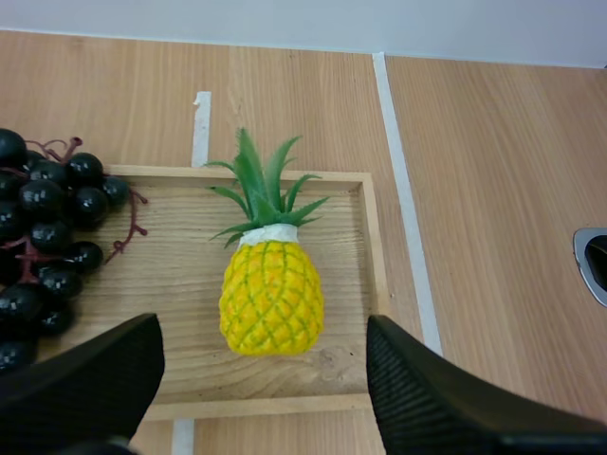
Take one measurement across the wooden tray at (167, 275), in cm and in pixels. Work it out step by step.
Physical span ≈ 15.6 cm
Opposite edges: (212, 416), (219, 170)
Span in the image = √((219 − 212)² + (416 − 170)²) = 246 px
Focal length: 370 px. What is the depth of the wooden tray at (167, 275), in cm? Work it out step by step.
Depth = focal length × physical span / span in the image = 370 × 15.6 / 246 = 23.5 cm
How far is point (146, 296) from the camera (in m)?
0.234
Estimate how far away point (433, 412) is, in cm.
6.8
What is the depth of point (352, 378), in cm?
23.1
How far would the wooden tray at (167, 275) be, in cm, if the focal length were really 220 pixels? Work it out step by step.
Depth = focal length × physical span / span in the image = 220 × 15.6 / 246 = 14.0 cm
